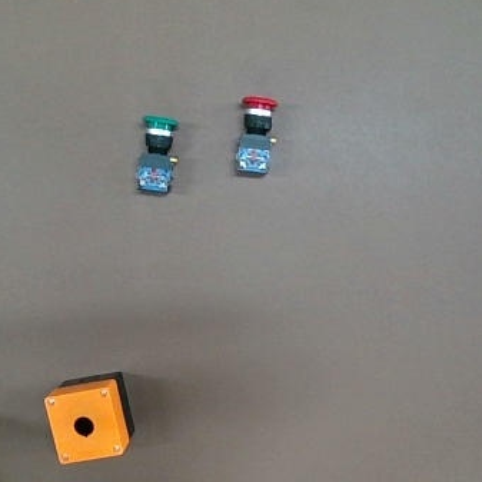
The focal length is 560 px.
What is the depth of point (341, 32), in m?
0.59
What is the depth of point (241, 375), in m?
0.65
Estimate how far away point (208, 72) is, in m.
0.59
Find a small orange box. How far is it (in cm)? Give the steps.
Position in the image: (92, 422)
Endpoints: (51, 427), (129, 409)
Apparent size = √((129 - 51)² + (427 - 409)²) = 80 px
True size ≈ 8.5 cm
Depth = focal length · true size / apparent size = 560 · 8.5 / 80 = 59.5 cm
